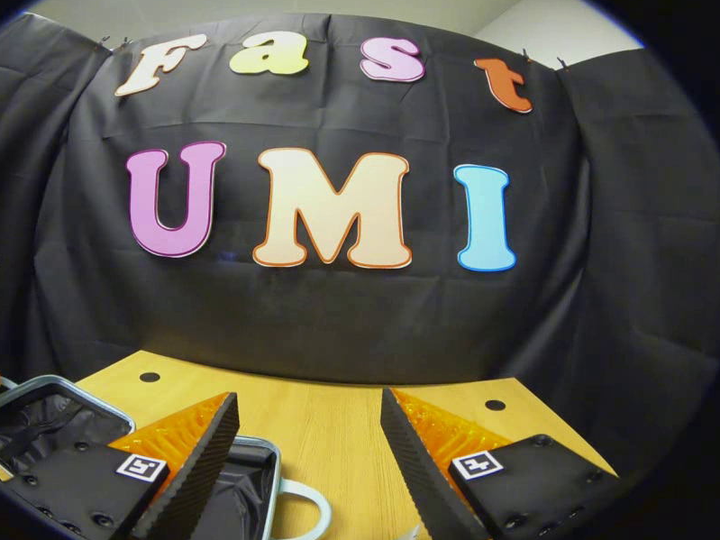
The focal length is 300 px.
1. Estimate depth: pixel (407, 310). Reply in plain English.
Maybe 0.706m.
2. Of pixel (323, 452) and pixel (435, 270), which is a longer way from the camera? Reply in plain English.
It would be pixel (435, 270).
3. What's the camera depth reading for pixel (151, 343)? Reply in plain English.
0.635m or so.
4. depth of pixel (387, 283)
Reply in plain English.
Maybe 0.695m.
